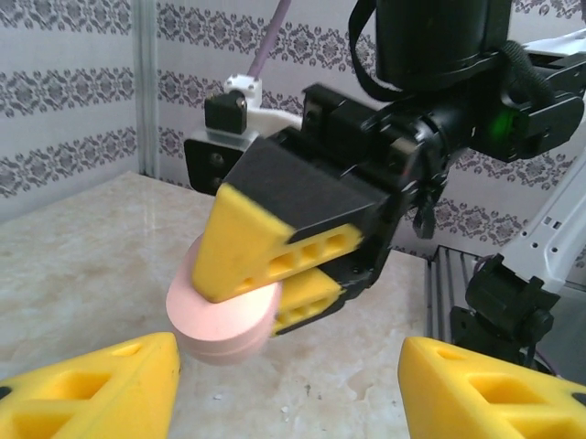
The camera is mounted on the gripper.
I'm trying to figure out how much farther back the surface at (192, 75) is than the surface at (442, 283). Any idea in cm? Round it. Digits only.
16
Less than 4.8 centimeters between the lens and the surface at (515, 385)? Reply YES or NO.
NO.
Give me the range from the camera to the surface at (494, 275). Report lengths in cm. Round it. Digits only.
42
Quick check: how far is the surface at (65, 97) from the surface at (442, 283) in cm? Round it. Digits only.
78
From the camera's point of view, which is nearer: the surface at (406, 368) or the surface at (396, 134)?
surface at (406, 368)
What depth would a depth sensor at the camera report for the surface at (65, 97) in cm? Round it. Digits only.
67
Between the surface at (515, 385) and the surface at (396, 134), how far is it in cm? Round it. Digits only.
11
